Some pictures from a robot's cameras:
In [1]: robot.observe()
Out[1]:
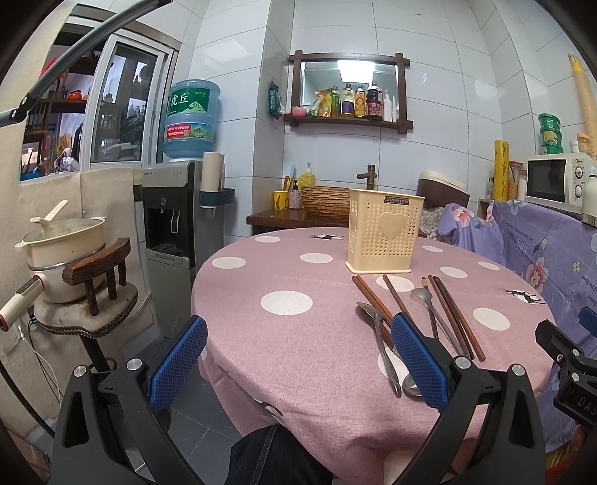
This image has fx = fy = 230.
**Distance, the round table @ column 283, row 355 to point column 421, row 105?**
1488 mm.

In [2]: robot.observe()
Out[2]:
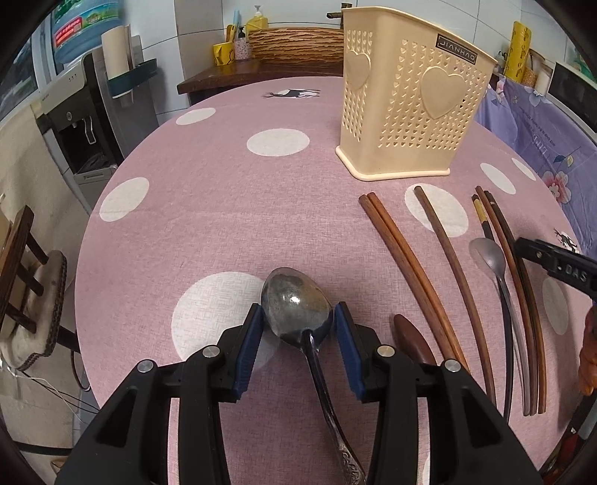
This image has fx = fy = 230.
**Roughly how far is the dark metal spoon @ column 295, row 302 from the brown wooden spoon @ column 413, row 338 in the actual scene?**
67 mm.

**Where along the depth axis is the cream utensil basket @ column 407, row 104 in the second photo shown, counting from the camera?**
136 mm.

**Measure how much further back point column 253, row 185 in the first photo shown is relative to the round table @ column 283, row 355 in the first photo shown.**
838 mm.

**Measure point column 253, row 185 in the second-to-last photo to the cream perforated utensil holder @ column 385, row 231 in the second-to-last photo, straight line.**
798 mm.

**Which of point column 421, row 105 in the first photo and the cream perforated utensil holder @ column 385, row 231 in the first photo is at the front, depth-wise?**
The cream perforated utensil holder @ column 385, row 231 in the first photo.

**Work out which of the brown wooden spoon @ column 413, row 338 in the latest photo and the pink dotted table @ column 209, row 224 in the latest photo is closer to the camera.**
The brown wooden spoon.

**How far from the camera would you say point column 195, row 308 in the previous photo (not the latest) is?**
274 mm.

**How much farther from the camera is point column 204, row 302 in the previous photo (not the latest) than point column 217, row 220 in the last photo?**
123 mm.

